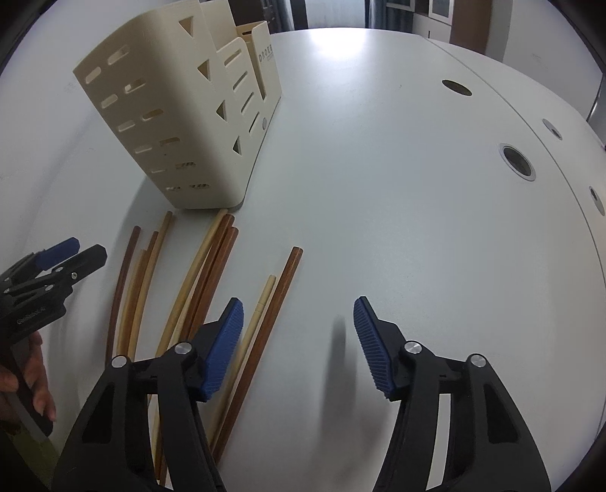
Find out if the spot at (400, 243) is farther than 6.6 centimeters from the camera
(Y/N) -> Y
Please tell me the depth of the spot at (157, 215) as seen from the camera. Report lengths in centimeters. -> 19.5 centimeters
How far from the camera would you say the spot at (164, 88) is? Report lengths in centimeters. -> 8.5 centimeters
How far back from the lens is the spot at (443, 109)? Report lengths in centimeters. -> 22.1 centimeters
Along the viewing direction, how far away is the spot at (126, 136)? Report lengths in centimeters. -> 11.1 centimeters
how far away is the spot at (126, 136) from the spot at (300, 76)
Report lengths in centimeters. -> 27.8 centimeters
